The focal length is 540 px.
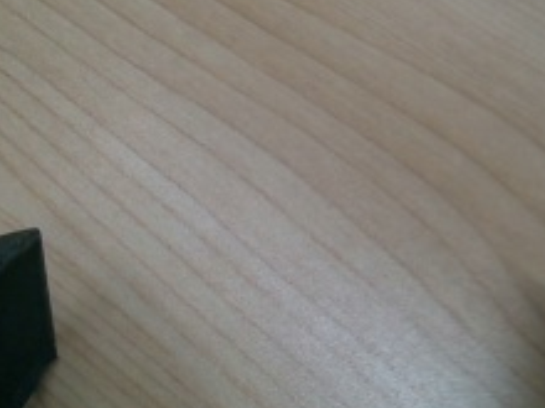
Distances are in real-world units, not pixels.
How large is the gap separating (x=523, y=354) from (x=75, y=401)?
83mm

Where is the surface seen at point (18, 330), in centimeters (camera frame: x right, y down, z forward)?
(-3.6, 1.8, 7.6)

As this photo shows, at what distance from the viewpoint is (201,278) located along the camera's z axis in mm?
106

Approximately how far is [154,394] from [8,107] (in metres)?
0.074

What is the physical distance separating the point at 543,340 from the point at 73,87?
0.373ft

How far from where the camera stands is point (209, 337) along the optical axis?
0.331 feet

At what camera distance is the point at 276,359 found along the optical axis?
0.100 metres

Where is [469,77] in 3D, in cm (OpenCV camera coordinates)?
(4.7, -3.0, 12.9)

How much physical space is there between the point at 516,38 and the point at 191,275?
0.098 m

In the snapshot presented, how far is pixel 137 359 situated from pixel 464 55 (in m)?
0.102

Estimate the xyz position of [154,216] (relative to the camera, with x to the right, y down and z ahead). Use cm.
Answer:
(-2.4, 0.3, 11.1)

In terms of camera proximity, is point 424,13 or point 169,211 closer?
point 169,211

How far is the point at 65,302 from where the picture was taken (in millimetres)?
103

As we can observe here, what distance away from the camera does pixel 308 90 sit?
0.414ft

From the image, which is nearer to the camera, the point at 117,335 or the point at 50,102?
the point at 117,335

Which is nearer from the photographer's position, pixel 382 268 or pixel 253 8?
pixel 382 268

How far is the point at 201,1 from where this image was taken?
13.8 cm

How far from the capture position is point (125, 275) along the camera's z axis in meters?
0.106

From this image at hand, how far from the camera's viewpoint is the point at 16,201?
0.112 metres

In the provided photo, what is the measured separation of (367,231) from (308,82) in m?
0.039

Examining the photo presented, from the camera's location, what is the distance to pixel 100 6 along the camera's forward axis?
5.38 inches
